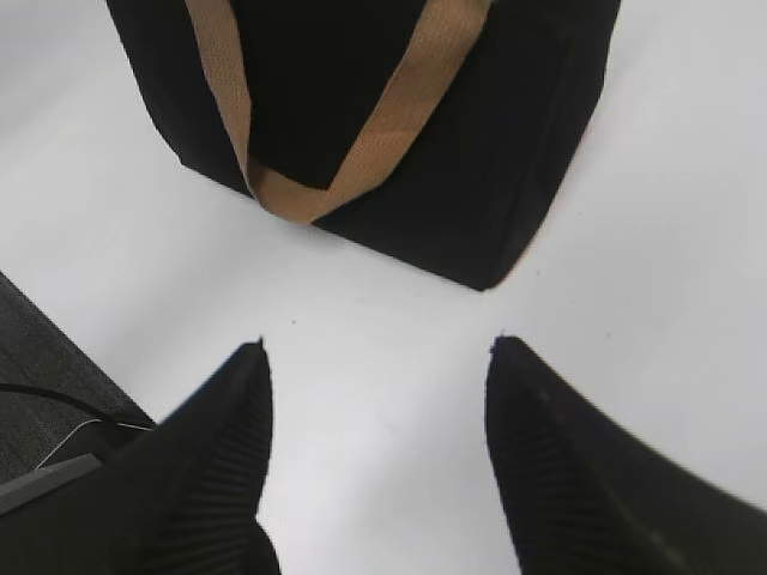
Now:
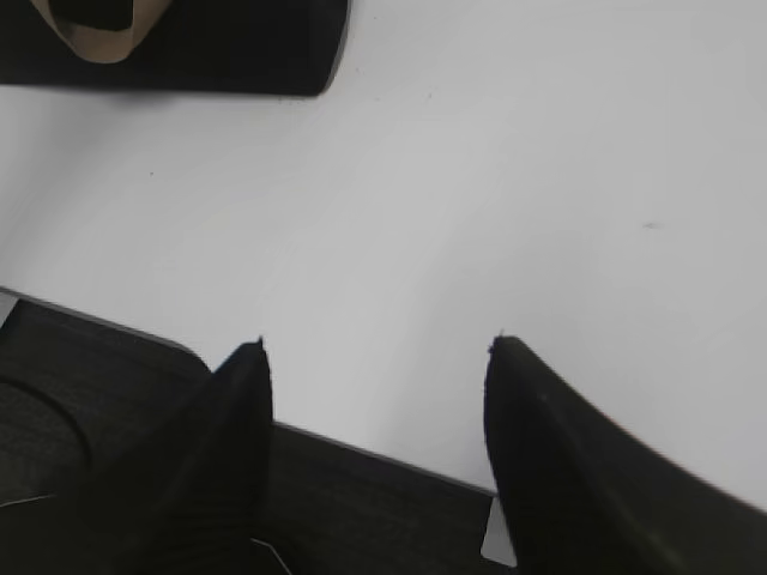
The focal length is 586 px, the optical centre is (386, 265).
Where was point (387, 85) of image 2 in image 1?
[567, 306]
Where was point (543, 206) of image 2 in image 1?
hidden
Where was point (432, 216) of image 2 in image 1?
hidden
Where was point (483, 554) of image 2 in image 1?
out of view
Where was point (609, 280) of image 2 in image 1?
out of view
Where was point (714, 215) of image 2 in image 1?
out of view
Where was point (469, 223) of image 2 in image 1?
hidden
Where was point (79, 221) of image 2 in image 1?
[216, 353]
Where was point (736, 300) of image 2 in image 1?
out of view
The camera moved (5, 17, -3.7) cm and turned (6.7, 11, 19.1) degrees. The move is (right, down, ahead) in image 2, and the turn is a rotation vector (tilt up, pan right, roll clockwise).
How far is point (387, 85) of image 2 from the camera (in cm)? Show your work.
Same point in image 1: (567, 306)
Lens distortion: small
Corrected for the turn = (567, 306) rotated by (-6.7, -11, -19.1) degrees = (467, 330)
Disparity in y = 330 - 85 = 245 px
Pixels from centre = 330 - 265 = 65 px
Depth = (focal length × move down - pixels from centre × move ahead) / disparity = (586 × 17 - 65 × (-3.7)) / 245 = (9962 - (-240.5)) / 245 = 10202.5 / 245 = 41.6 cm
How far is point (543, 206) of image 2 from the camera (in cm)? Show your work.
Same point in image 1: hidden, so can't triangulate
Estimated depth ≈ 37.4 cm
